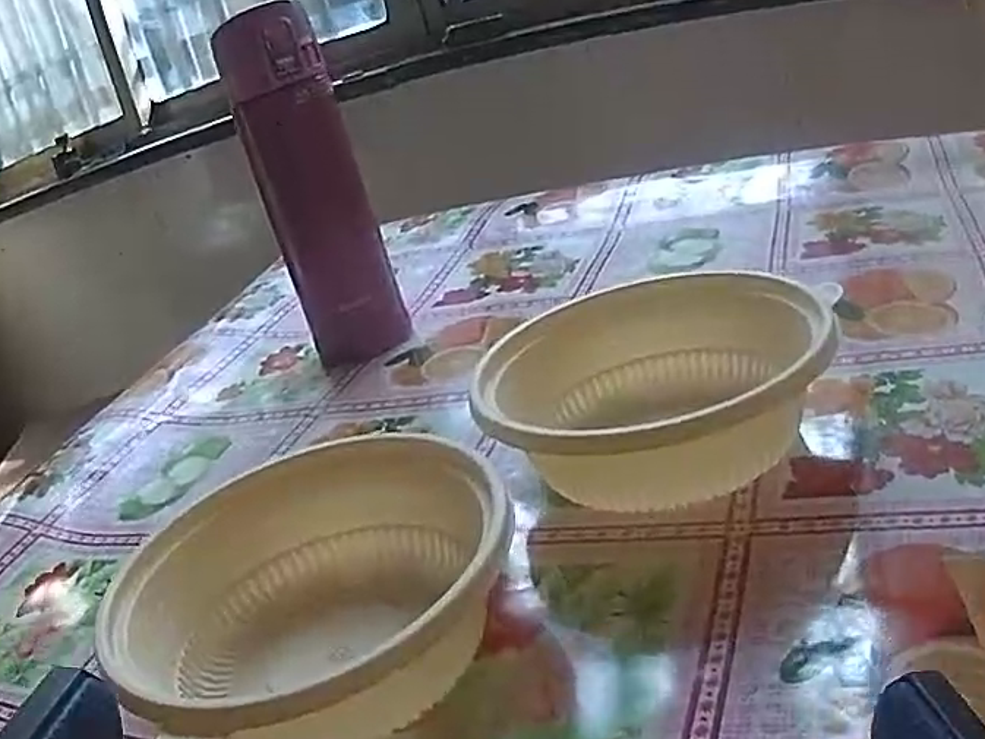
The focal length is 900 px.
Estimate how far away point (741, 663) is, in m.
0.250
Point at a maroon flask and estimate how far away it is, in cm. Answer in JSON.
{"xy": [270, 63], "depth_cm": 47.4}
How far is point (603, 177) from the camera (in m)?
1.367
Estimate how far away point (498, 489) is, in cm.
28.1
